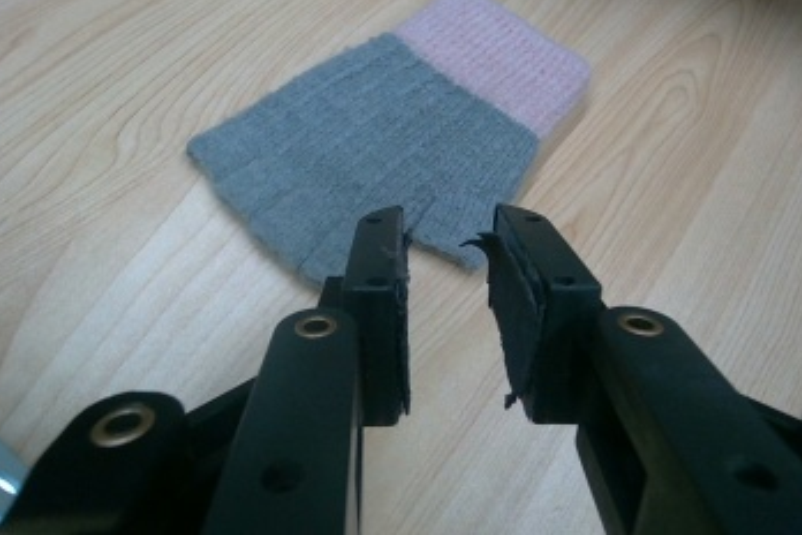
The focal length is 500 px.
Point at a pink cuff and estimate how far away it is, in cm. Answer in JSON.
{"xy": [466, 35], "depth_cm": 21.6}
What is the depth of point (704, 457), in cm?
5.2
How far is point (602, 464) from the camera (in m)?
0.072
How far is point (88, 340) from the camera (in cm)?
15.9
